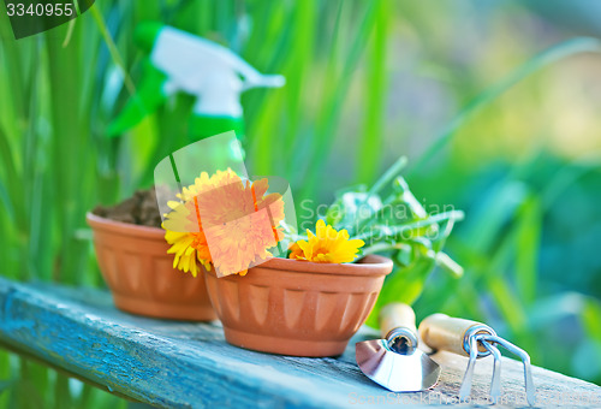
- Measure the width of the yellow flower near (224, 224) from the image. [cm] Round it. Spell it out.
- Seven centimetres.
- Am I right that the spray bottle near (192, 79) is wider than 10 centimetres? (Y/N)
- N.
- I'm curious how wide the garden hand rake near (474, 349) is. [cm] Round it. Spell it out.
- Five centimetres.
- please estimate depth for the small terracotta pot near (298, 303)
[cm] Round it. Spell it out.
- Sixty-one centimetres.
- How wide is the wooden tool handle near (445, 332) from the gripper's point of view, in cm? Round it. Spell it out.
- Two centimetres.
